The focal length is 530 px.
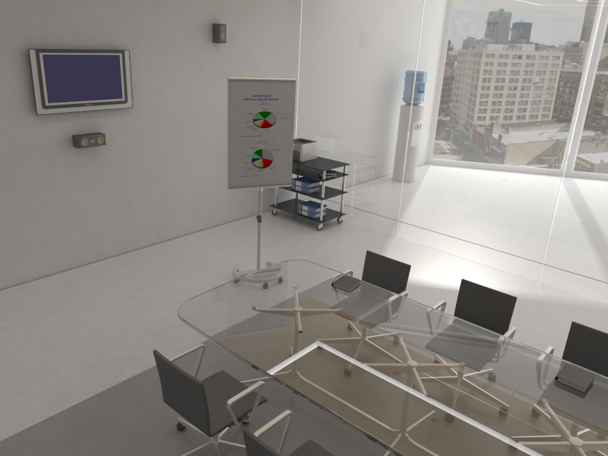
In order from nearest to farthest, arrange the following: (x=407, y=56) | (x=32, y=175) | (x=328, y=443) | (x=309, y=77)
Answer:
(x=328, y=443) → (x=32, y=175) → (x=407, y=56) → (x=309, y=77)

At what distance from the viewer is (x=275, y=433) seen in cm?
350

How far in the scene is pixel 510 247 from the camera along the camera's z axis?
6.05 metres

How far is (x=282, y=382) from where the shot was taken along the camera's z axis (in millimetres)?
2862

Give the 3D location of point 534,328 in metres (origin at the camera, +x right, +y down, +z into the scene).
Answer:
(2.18, 0.95, 4.98)

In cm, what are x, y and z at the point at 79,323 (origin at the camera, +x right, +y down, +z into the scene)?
(-198, 85, 465)

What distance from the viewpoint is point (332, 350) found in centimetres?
317

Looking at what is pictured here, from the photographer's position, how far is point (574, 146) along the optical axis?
5.37m

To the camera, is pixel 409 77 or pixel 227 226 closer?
pixel 409 77

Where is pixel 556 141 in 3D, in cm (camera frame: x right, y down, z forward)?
(262, -90, 547)

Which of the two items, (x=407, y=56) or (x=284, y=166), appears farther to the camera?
(x=407, y=56)

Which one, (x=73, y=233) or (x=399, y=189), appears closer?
(x=73, y=233)

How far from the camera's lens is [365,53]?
22.1 feet

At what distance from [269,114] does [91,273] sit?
2.54 meters

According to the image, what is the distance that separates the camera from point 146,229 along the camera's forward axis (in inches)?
247

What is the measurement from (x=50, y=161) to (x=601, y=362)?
197 inches

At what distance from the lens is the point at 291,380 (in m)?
2.87

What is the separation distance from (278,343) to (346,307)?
67 cm

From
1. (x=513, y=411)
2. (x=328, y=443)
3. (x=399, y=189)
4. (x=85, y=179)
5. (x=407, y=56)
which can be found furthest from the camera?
(x=399, y=189)

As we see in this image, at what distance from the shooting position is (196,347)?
10.7ft

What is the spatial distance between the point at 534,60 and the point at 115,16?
14.1 ft

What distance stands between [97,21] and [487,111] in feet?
13.8

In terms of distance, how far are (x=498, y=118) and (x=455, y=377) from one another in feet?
12.2
